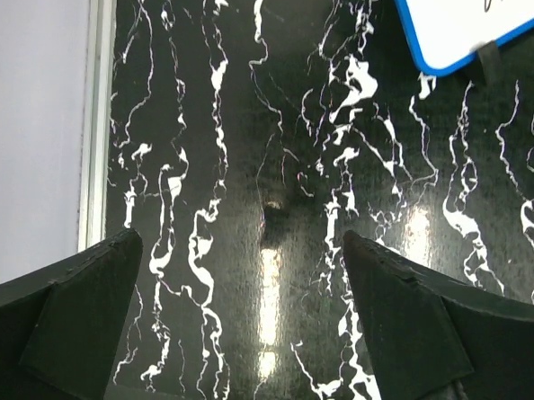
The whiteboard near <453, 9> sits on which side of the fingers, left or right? right
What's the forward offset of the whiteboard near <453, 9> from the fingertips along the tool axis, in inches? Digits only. 6.3
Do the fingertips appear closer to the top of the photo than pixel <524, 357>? yes
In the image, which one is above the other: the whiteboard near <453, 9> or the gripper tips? the whiteboard near <453, 9>
